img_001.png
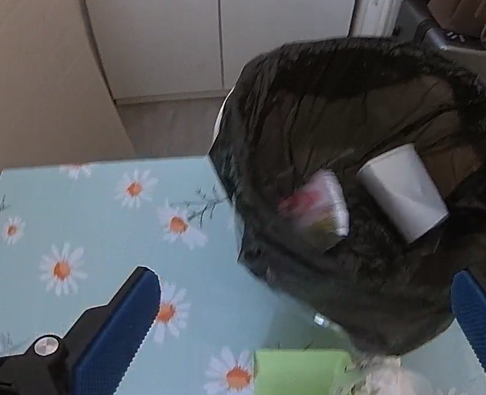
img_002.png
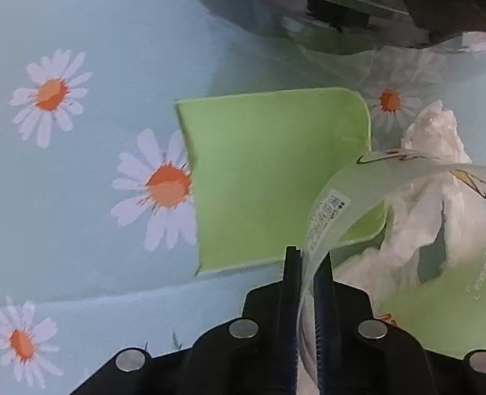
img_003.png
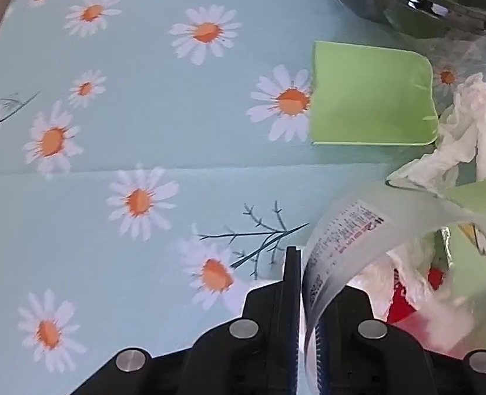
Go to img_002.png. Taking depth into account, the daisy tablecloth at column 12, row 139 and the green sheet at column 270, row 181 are 16.2 cm apart.
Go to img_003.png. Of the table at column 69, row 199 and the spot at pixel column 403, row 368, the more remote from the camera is the table at column 69, row 199.
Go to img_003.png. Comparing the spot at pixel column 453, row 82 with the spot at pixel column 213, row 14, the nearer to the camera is the spot at pixel column 453, row 82.
